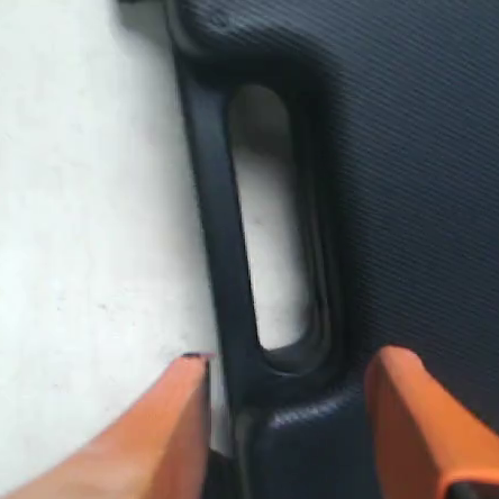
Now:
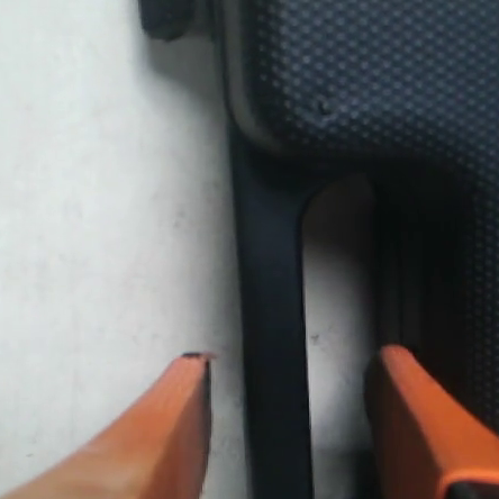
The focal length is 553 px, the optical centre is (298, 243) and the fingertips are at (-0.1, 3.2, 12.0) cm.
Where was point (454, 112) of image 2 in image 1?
[302, 23]
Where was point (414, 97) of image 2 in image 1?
[276, 14]
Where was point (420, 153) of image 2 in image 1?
[285, 50]
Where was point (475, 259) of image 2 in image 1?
[332, 140]
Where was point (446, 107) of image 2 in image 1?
[296, 20]
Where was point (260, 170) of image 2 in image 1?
[197, 80]
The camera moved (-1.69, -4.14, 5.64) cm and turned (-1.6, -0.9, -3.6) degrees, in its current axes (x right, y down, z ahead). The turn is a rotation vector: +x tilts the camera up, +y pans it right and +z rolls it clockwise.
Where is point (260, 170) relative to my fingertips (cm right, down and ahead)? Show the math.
In image 1: (197, 80)
Lens distortion: small
Corrected for the turn = (197, 80) rotated by (1.6, 0.9, 3.6) degrees = (216, 58)
Shift in y = 58 − 170 = -112 px
Pixels from centre = 58 − 243 = -185 px
Depth = (focal length × move down − pixels from centre × move ahead) / shift = (553 × (-4.14) − (-185) × 5.64) / (-112) = (-2289.42 − (-1043.4)) / (-112) = -1246.02 / (-112) = 11.1 cm
Right of the camera = (x − centre x) × depth / focal length = (260 − 298) × 11.1 / 553 = -0.8 cm
Down from the camera = (y − centre y) × depth / focal length = (170 − 243) × 11.1 / 553 = -1.5 cm
Offset = (right, down, depth) − fingertips = (-0.8, -1.5, 11.1) − (-0.1, 3.2, 12.0) = (-0.7, -4.7, -0.9) cm
Between the fingers? no
